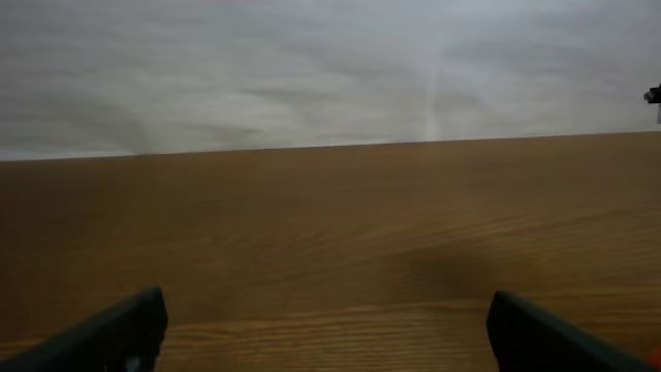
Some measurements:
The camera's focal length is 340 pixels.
Can you estimate how far pixel (223, 291) is from pixel (106, 67)?
[A] 86 cm [B] 45 cm
B
At what distance from the camera does pixel (106, 67) appear?
[A] 31 cm [B] 55 cm
B
Is pixel (54, 347) nearer to the point the photo was taken from than pixel (334, 237)?
[A] No [B] Yes
B
I'm wondering how far pixel (334, 237) is from pixel (415, 124).
[A] 34 cm [B] 23 cm [C] 16 cm [D] 50 cm
A
Which is at a greater distance from the camera, pixel (223, 291) or pixel (544, 241)?
[A] pixel (223, 291) [B] pixel (544, 241)
B
